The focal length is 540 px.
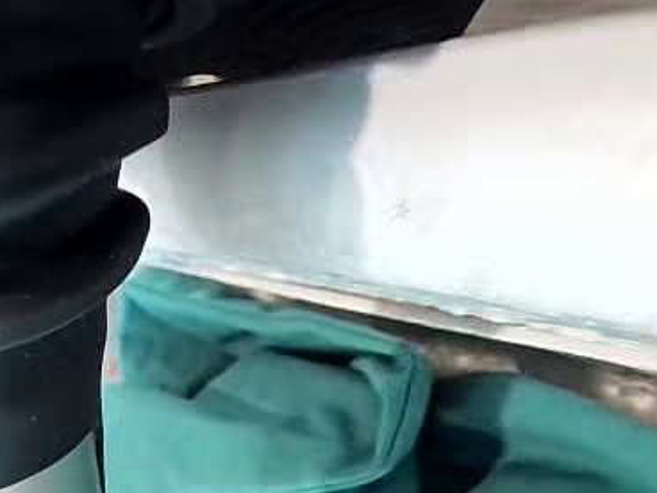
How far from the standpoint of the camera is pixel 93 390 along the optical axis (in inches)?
2.55

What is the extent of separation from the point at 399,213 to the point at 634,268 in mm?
25

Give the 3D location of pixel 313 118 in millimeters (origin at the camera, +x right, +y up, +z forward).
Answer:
(-2, 16, 73)

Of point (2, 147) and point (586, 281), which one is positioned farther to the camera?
point (586, 281)

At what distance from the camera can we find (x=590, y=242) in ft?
0.21

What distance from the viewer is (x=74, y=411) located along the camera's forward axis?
0.06m

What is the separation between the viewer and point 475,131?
0.210 feet

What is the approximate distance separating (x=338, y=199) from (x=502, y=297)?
2.4 cm

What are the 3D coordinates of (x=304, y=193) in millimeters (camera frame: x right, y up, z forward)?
(-4, 8, 80)

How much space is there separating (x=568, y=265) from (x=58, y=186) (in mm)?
55

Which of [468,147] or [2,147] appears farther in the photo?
[468,147]

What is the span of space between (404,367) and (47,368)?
91 mm

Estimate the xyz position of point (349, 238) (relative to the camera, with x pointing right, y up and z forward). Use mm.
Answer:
(3, 1, 78)

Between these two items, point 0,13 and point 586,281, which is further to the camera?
point 586,281

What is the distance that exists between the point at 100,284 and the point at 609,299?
0.06m

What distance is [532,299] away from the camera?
69 mm

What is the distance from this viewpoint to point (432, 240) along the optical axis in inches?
2.83

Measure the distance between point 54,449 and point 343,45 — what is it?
0.07 meters

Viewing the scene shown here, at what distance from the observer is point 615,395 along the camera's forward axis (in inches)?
5.69

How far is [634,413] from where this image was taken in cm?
14.3

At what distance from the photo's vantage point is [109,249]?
2.23 inches
